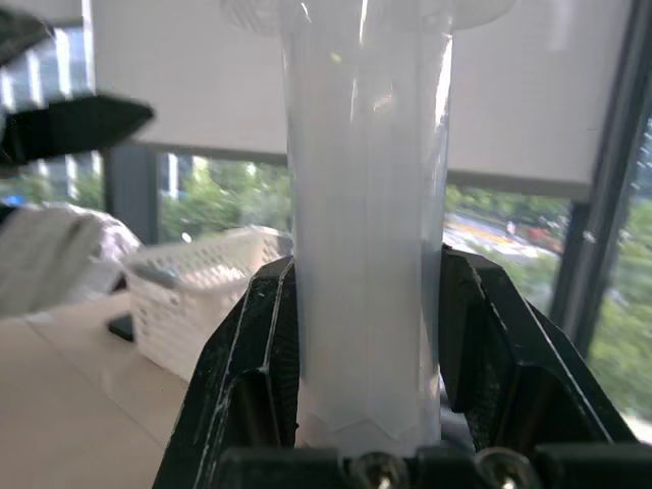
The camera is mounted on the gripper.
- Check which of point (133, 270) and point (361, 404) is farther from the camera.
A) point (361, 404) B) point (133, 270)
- B)
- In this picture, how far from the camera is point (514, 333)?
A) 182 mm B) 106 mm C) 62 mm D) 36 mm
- C)
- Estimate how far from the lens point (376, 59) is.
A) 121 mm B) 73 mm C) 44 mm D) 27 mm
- B)
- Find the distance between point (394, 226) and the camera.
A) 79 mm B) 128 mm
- A)
